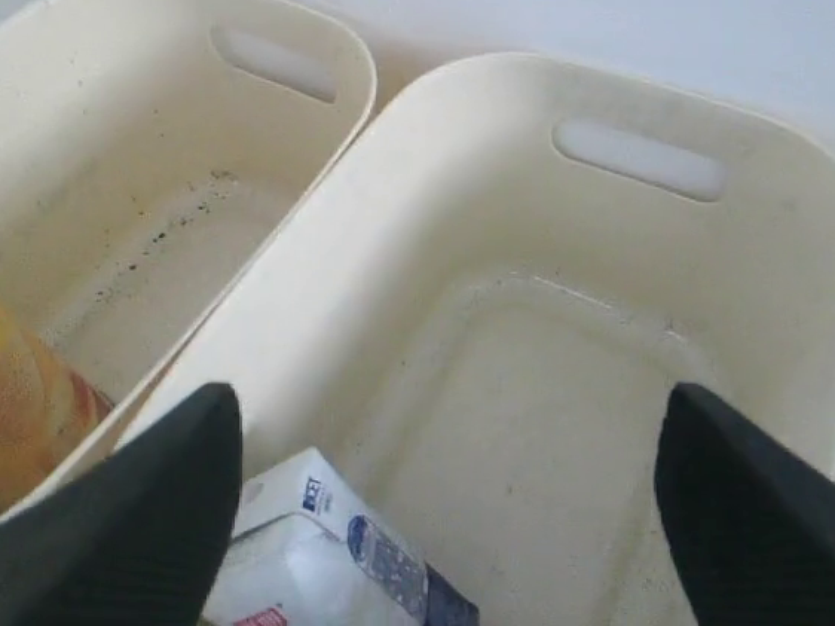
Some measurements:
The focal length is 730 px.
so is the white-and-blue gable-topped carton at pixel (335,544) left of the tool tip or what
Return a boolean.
True

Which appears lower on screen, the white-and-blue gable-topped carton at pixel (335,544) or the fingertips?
The white-and-blue gable-topped carton at pixel (335,544)

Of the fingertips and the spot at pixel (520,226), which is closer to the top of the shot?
The spot at pixel (520,226)

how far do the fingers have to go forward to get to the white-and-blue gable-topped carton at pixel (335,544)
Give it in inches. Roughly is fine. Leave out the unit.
3

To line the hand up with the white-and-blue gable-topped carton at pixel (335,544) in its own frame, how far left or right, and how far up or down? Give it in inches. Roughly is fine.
left: 1 and down: 4

